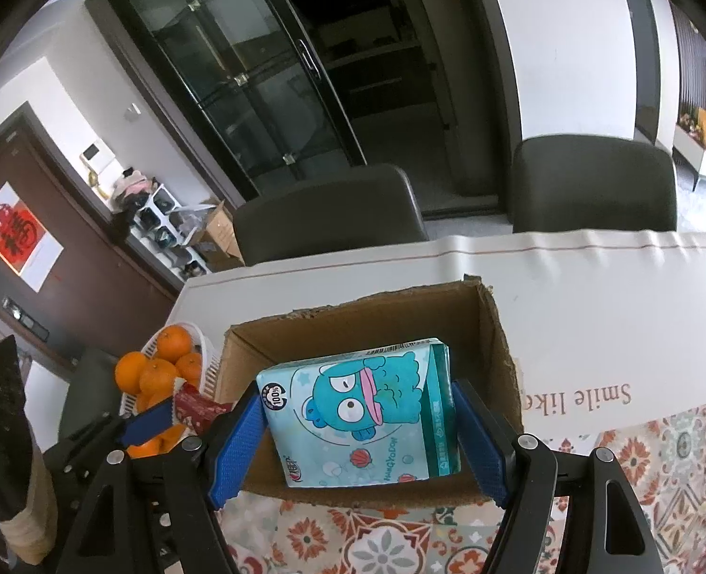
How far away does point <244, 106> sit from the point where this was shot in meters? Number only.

1.149

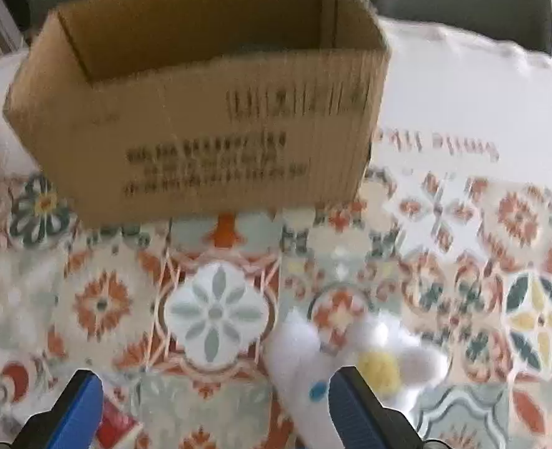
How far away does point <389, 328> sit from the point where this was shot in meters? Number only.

0.209

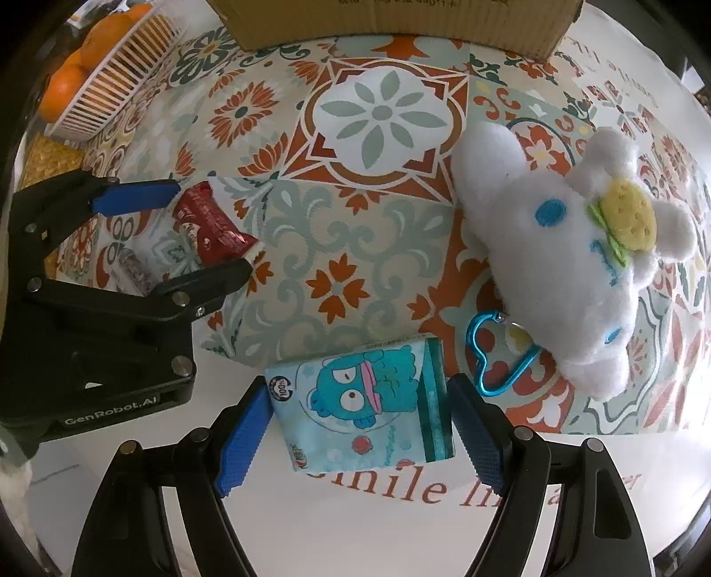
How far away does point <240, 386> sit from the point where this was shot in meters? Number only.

0.135

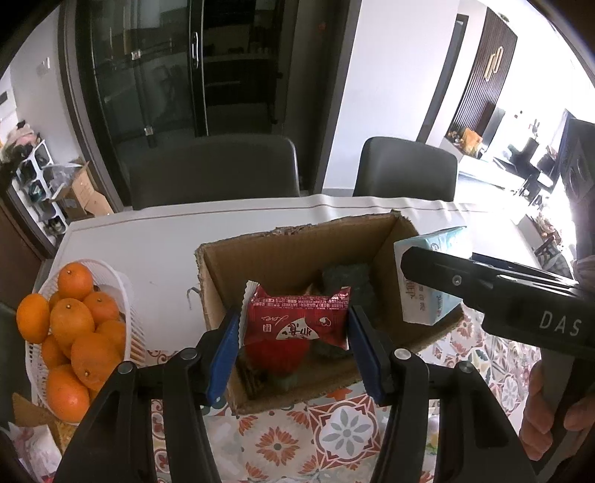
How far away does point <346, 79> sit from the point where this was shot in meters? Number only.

0.903

